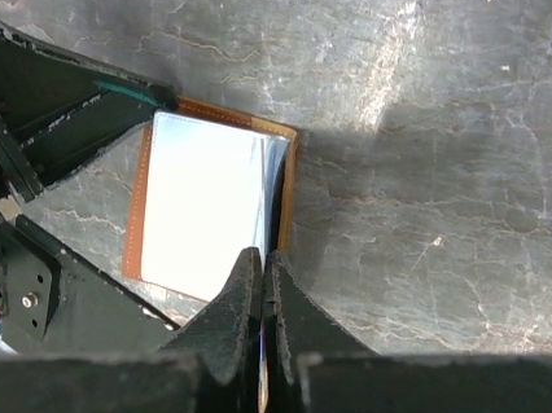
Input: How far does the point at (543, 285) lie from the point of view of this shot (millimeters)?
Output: 199 mm, roughly.
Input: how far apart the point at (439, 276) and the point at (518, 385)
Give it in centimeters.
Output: 19.5 cm
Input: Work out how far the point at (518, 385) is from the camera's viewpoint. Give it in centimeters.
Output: About 3.3 cm from the camera.
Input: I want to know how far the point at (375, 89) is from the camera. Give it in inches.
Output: Its depth is about 8.3 in.
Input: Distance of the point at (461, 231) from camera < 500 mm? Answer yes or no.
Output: yes
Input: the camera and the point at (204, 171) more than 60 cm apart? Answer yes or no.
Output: no
